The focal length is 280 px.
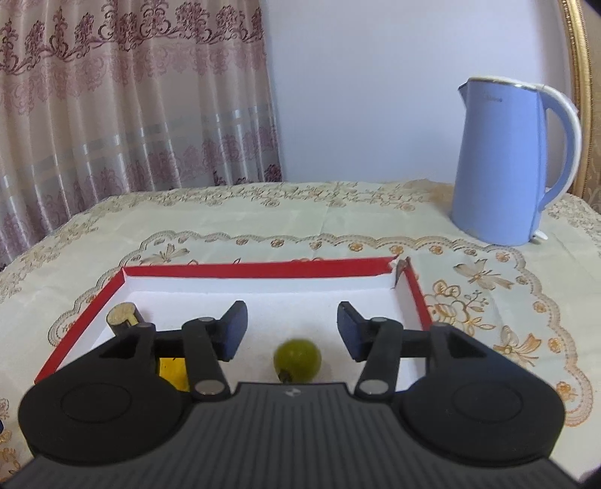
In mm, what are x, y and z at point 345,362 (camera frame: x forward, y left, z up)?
(200, -42, -96)

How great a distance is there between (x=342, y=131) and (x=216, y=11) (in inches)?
31.32

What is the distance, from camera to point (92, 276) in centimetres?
34.4

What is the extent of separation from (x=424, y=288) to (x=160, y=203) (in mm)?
561

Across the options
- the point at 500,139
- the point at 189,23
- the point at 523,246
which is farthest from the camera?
the point at 189,23

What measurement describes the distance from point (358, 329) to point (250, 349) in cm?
15.1

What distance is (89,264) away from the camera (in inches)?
14.78

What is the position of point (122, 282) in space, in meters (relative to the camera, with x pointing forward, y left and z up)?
(0.288, 0.202, -0.051)

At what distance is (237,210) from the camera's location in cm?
49.4

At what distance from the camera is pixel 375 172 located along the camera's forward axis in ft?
3.696

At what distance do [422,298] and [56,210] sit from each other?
0.990m

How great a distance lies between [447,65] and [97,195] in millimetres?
1354

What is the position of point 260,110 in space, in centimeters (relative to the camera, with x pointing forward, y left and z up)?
(122.1, 14.5, 60.7)

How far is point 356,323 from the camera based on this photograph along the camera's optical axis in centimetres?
9.9

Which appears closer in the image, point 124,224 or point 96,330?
point 96,330

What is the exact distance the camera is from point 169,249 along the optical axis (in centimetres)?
39.5

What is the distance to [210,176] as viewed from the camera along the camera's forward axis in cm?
111.7

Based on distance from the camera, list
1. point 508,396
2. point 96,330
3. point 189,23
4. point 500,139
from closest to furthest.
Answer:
point 508,396 < point 96,330 < point 500,139 < point 189,23

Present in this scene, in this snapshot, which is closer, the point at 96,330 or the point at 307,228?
the point at 96,330

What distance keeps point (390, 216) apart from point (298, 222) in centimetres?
14.6

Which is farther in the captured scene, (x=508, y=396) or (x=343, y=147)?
(x=343, y=147)

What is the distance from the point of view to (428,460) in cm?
3.4

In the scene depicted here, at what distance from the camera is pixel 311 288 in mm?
274
